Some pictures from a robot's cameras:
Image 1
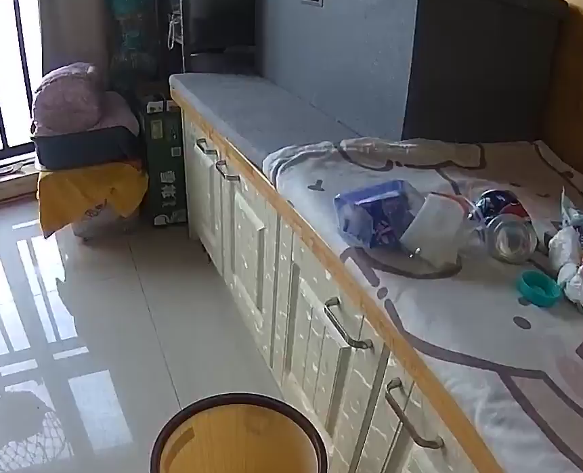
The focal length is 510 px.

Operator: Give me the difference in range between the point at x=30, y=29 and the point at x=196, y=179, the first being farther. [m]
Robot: 0.269 m
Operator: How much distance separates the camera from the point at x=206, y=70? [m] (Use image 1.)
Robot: 1.398 m
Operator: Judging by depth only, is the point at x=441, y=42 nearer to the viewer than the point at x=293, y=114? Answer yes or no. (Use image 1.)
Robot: Yes
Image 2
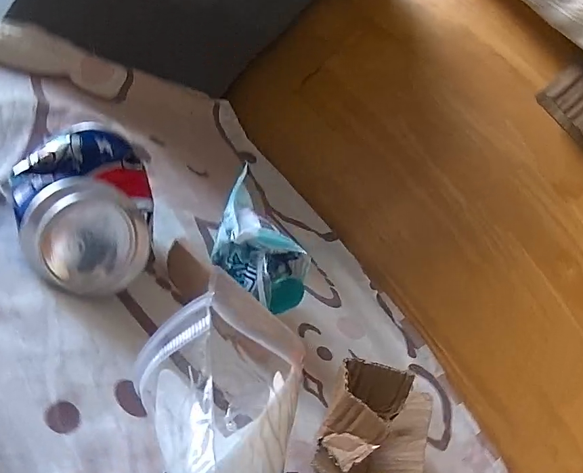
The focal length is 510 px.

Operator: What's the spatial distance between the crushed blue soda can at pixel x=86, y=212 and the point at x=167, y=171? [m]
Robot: 0.227 m
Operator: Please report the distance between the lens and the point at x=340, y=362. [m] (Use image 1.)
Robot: 0.709 m
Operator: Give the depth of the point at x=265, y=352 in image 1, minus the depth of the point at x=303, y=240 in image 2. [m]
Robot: 0.478 m
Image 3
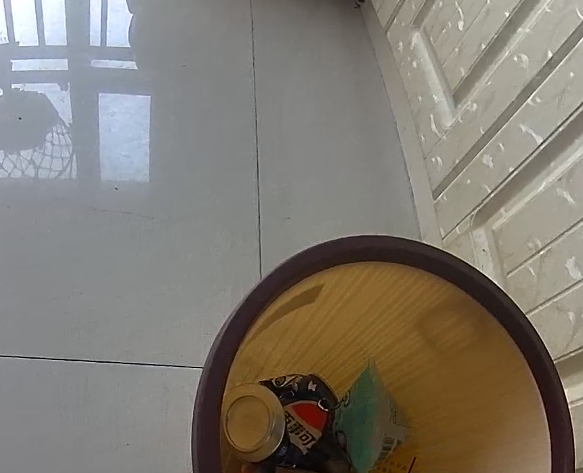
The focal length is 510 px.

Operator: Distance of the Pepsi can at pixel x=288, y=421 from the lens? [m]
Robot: 0.414 m
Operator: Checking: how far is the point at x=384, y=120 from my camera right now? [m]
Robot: 0.779 m
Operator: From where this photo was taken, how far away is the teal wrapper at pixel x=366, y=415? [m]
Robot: 0.386 m
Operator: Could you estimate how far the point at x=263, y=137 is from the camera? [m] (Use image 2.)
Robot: 0.680 m
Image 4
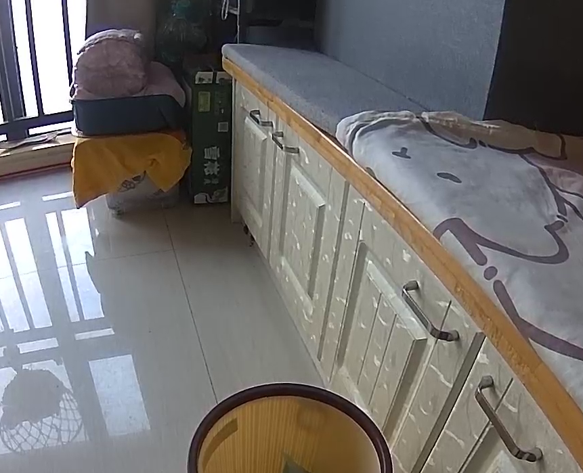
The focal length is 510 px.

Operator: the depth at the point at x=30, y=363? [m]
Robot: 0.966 m
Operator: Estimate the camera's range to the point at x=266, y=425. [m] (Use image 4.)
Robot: 0.658 m
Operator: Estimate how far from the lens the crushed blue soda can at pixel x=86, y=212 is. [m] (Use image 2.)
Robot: 0.223 m
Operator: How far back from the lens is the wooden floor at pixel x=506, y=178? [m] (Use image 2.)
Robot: 0.541 m
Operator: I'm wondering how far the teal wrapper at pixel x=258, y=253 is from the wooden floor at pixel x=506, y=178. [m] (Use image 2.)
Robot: 0.349 m
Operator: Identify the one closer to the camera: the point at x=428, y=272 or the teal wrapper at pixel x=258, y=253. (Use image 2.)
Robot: The teal wrapper at pixel x=258, y=253
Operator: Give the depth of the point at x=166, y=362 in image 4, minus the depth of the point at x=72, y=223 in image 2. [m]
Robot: 0.791 m
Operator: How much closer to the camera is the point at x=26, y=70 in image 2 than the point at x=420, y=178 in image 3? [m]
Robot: 0.270 m
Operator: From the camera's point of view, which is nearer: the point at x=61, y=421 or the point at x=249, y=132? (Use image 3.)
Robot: The point at x=61, y=421
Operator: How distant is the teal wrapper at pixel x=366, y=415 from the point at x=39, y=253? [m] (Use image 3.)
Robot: 0.379 m
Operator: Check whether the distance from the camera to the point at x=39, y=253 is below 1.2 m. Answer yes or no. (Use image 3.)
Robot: Yes
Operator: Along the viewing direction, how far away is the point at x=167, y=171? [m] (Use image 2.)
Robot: 0.445 m
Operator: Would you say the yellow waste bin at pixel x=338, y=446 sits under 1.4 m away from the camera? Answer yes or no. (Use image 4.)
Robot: Yes
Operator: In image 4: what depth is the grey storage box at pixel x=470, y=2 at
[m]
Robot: 0.707 m
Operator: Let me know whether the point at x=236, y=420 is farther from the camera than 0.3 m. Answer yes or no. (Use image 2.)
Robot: No
